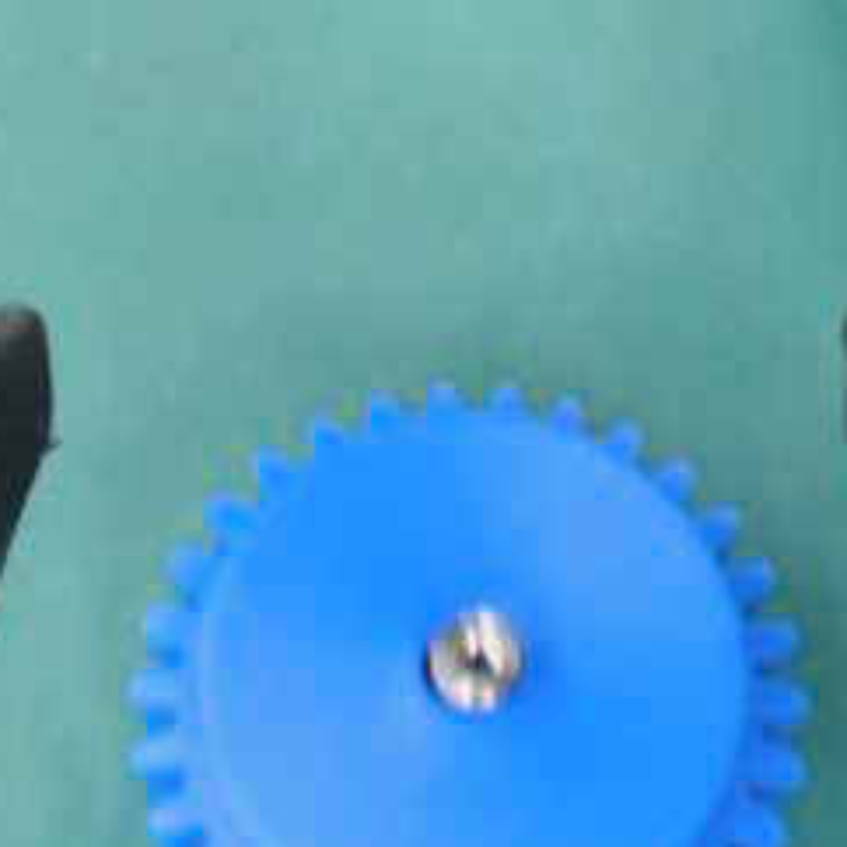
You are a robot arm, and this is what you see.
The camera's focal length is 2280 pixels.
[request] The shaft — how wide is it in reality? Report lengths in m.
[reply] 0.013 m
